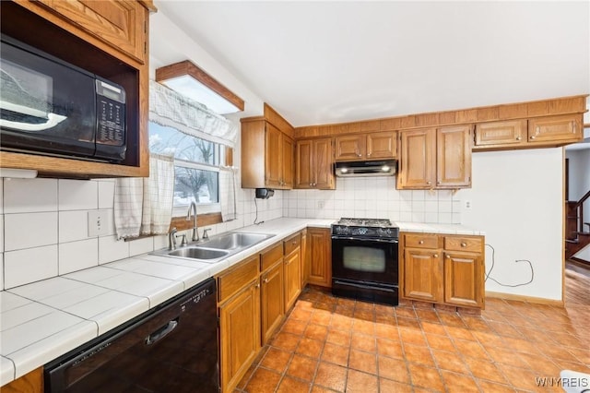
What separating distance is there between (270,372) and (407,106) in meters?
2.78

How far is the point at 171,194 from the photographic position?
165 cm

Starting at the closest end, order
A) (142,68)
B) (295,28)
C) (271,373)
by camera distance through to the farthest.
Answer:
(142,68)
(295,28)
(271,373)

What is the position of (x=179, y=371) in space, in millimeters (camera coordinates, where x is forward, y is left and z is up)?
(1037, 516, -779)

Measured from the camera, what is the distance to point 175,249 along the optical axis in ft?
5.31

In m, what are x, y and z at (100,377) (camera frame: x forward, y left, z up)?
(0.75, 0.63, -0.59)

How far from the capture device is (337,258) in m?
2.81

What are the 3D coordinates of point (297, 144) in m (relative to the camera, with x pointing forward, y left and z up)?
(3.36, -0.03, 0.75)

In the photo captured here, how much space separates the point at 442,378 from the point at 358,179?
2288 millimetres

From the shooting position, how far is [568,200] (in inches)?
191

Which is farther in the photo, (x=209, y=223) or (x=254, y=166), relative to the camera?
(x=254, y=166)

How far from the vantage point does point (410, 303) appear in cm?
268

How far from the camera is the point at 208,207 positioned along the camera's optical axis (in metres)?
2.17

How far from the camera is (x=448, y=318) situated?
7.82 ft

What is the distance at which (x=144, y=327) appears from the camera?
2.90ft

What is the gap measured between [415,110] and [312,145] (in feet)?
4.28

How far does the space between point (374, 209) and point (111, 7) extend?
3124 mm

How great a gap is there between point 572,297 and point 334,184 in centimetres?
315

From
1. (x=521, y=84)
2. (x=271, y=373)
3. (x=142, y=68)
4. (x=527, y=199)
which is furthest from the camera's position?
(x=527, y=199)

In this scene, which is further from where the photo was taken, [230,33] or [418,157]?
[418,157]

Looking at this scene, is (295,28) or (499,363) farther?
(499,363)

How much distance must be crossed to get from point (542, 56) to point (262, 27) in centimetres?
194

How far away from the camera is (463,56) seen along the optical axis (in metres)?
1.63
